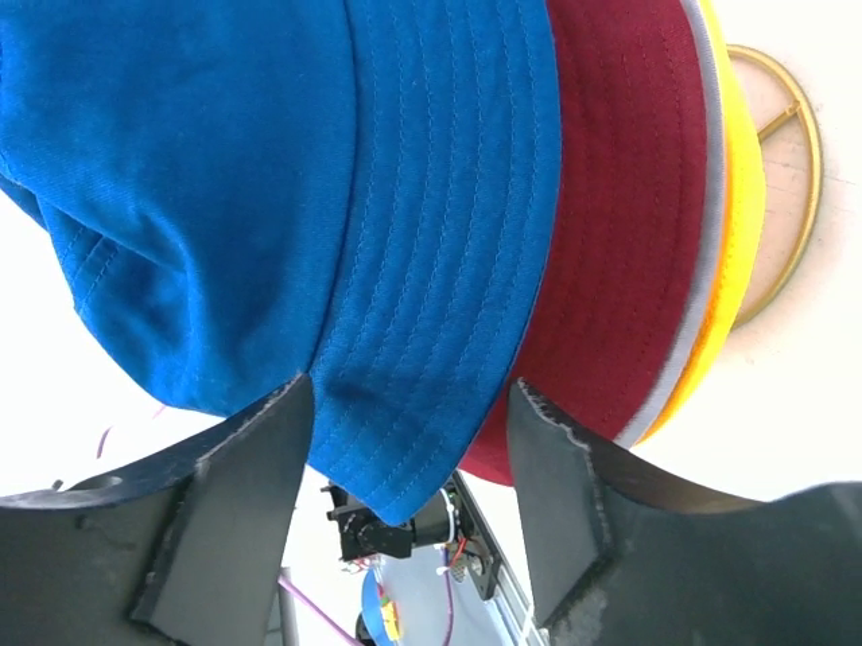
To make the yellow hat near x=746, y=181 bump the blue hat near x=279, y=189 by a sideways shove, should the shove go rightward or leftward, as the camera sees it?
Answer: Leftward.
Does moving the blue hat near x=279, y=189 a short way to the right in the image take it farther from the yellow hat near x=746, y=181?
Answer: No.
